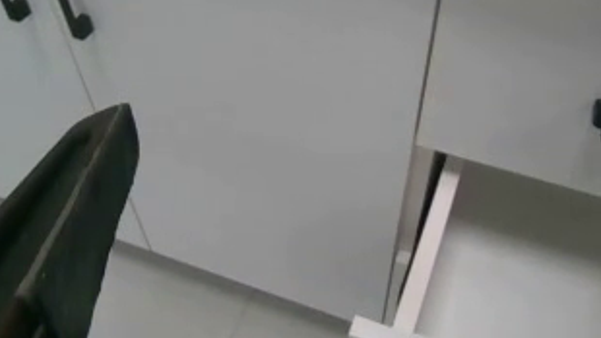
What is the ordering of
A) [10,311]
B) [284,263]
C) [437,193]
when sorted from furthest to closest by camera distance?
[284,263]
[437,193]
[10,311]

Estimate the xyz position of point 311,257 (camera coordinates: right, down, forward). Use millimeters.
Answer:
(14, 111, 802)

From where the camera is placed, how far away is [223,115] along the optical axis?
2.099ft

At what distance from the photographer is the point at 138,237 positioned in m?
0.943

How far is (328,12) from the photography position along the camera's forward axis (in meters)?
0.485

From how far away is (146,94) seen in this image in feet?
2.166

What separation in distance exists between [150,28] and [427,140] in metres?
0.273

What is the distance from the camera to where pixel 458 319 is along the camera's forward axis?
2.130 feet

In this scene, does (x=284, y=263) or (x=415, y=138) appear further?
(x=284, y=263)

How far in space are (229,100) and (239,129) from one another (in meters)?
0.041

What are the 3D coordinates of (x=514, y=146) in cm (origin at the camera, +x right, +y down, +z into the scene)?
(18.2, -2.0, 52.4)

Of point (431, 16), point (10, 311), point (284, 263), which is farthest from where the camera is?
point (284, 263)

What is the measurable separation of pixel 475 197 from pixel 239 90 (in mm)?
314

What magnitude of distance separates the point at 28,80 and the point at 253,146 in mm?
281

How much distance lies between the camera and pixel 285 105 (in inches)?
23.27

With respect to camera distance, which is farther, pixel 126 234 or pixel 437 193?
pixel 126 234

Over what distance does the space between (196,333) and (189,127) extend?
441 mm

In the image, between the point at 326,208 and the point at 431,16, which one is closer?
the point at 431,16

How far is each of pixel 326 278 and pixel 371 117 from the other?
0.325 metres

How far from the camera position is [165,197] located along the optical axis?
819 millimetres

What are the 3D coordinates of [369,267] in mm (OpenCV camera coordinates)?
(84, 118, 765)

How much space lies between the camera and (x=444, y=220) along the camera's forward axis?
59.5cm

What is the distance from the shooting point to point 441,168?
2.011 feet
